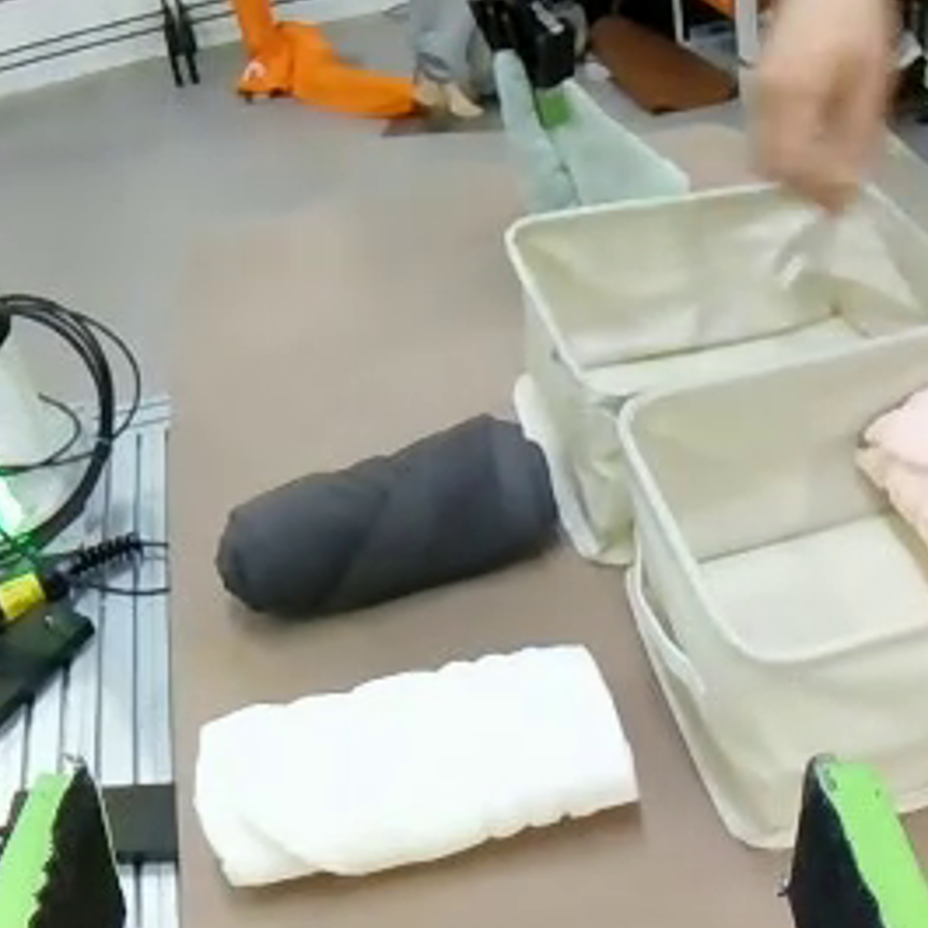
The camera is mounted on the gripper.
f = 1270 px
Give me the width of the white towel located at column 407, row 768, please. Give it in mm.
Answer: 95 millimetres
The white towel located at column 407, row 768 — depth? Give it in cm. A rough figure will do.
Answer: 60 centimetres
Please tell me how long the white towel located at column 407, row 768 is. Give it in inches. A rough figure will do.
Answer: 8 inches
